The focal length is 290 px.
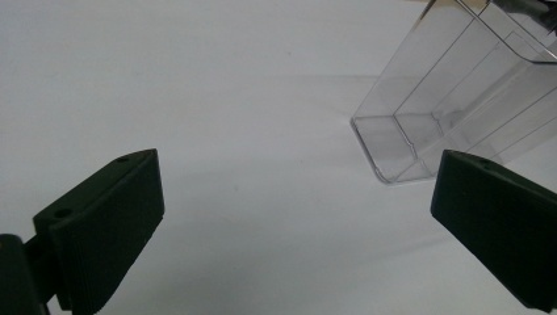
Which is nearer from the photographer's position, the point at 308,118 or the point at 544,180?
the point at 308,118

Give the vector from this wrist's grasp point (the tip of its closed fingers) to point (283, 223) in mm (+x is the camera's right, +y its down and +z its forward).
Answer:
(-7, 35, 46)

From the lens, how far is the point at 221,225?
14.8 cm

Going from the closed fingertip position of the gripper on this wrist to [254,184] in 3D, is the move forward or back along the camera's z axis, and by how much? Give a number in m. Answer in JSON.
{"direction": "forward", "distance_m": 0.055}

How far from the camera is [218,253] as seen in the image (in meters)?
0.140

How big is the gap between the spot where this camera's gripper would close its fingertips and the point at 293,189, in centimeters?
6.3

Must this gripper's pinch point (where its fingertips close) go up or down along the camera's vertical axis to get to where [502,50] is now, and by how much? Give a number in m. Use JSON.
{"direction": "up", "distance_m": 0.046}

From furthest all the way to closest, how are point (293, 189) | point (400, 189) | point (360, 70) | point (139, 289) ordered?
point (360, 70) → point (400, 189) → point (293, 189) → point (139, 289)

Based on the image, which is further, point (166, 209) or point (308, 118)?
point (308, 118)

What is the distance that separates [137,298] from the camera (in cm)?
12.1

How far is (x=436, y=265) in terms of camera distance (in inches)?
6.62

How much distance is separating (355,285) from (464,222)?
0.274 ft

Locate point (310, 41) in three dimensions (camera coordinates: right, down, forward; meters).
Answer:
(0.030, -0.108, 0.264)

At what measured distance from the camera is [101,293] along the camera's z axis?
6.3cm

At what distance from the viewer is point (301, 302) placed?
0.451 feet

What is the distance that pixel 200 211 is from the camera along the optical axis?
0.149 meters

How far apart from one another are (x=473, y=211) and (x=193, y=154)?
137 mm

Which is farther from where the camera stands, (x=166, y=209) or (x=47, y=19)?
(x=47, y=19)

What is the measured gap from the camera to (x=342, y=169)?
0.623ft

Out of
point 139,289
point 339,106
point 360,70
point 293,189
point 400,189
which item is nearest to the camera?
point 139,289

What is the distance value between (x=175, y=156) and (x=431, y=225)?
16.5cm

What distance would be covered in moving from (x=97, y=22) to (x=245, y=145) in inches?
5.67

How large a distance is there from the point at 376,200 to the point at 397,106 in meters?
0.062

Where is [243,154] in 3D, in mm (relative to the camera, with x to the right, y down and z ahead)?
(-22, -2, 177)

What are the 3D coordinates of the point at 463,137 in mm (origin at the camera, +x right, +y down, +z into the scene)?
(101, -11, 156)

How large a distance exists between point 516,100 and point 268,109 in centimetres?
13.8

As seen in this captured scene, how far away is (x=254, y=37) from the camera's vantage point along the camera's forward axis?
0.804 feet
